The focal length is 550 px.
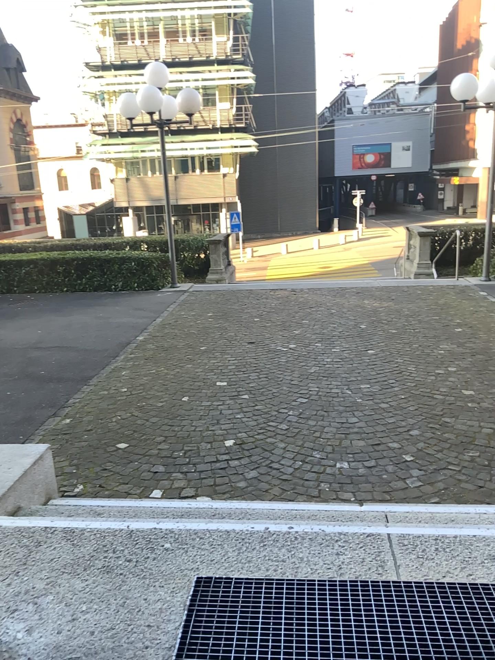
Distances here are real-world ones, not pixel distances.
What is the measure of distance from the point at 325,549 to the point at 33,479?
5.80 ft

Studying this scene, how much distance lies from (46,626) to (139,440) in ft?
7.76

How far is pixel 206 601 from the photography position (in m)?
2.02

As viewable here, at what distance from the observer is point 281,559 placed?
225 cm

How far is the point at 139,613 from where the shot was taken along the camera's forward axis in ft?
6.52

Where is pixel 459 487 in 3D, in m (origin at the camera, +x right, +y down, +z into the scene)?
(1.33, 1.03, 3.42)

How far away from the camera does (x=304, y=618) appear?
191 centimetres

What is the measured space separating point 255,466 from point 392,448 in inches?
40.5

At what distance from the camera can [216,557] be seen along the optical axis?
2.29m

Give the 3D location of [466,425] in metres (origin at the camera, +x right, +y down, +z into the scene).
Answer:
(1.74, 0.81, 4.32)

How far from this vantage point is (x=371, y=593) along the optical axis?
6.63ft

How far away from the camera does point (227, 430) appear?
4.45 meters

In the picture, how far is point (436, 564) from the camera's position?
2.17 metres

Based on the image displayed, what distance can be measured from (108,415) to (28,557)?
251 centimetres

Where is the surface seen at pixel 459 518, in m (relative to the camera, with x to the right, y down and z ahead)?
(0.98, 0.90, 2.51)

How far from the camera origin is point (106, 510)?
2.71 metres
